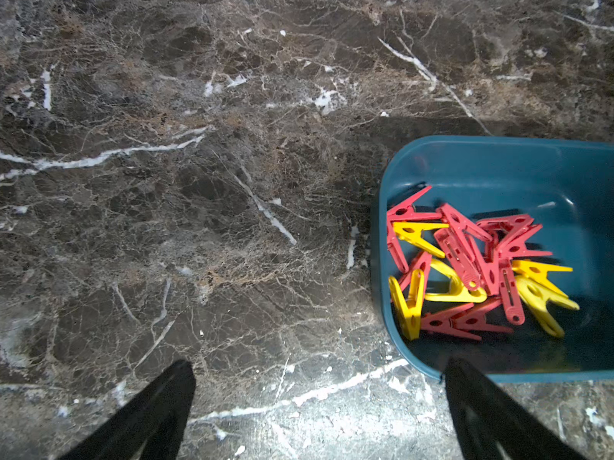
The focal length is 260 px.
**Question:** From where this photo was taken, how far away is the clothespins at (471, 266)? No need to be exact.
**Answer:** About 232 millimeters

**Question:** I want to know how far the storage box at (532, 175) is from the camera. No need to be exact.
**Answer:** About 246 millimeters

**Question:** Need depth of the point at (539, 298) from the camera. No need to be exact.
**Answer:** About 233 millimeters

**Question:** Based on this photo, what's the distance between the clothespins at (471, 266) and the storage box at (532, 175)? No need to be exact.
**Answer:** About 110 millimeters

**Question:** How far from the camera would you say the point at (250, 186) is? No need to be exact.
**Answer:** About 247 millimeters

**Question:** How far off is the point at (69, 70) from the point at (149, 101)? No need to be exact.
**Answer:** About 82 millimeters

